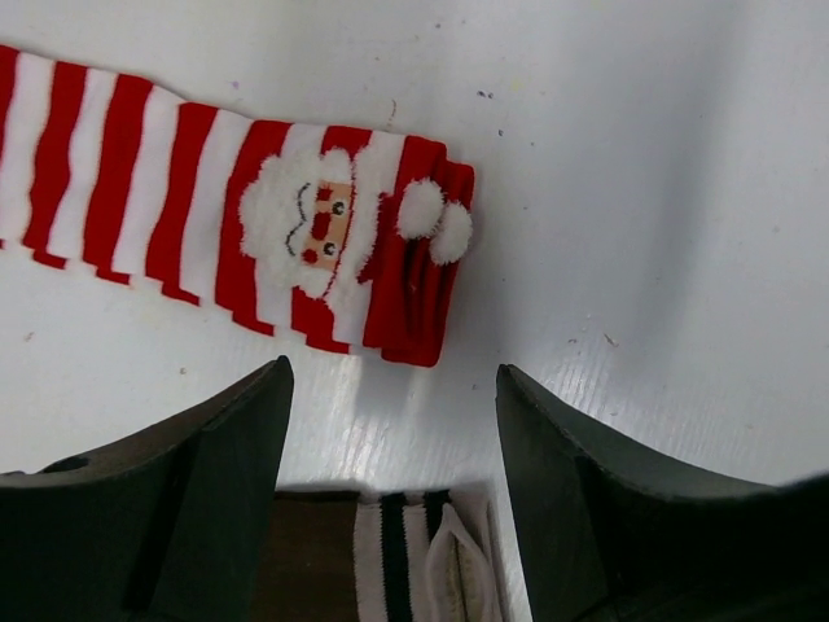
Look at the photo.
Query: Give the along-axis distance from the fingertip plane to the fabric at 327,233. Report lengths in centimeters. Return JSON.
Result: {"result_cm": 6.8}
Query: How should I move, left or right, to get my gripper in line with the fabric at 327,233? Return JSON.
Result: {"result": "left"}
